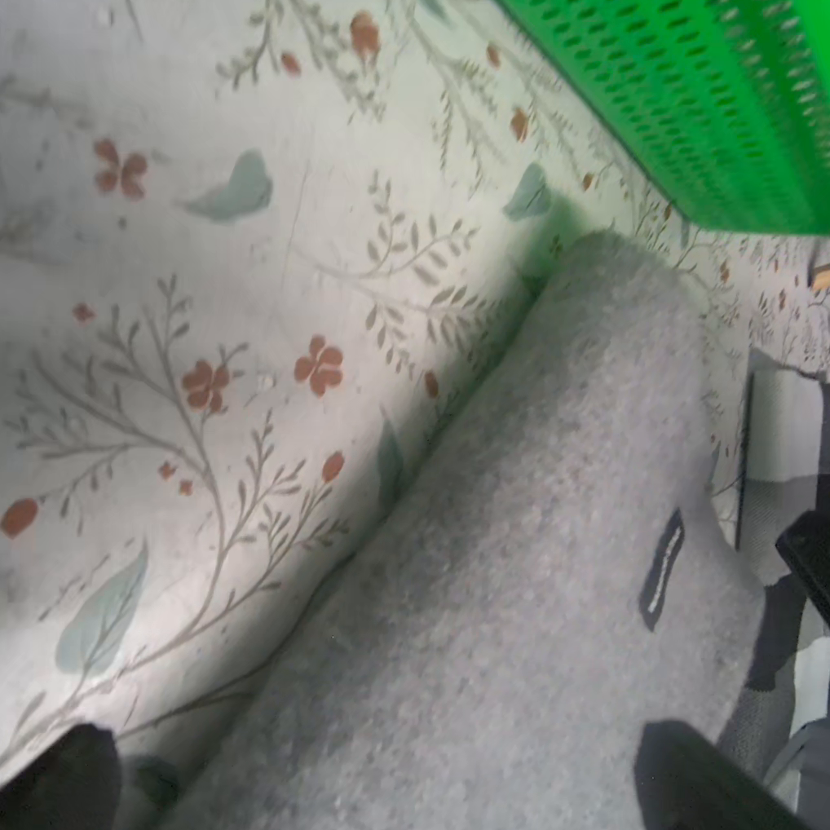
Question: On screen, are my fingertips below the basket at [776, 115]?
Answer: Yes.

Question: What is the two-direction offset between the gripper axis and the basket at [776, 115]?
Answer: Right: 0.145 m, up: 0.096 m.

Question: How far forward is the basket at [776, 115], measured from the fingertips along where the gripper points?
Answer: 0.160 m.

